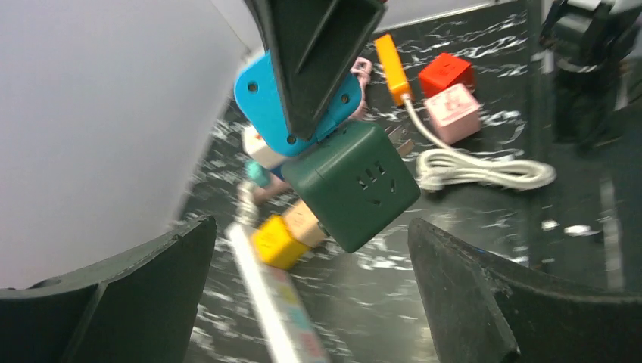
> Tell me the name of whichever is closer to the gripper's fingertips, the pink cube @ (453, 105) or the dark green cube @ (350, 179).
dark green cube
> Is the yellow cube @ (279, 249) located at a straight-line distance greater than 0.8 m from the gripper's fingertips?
No.
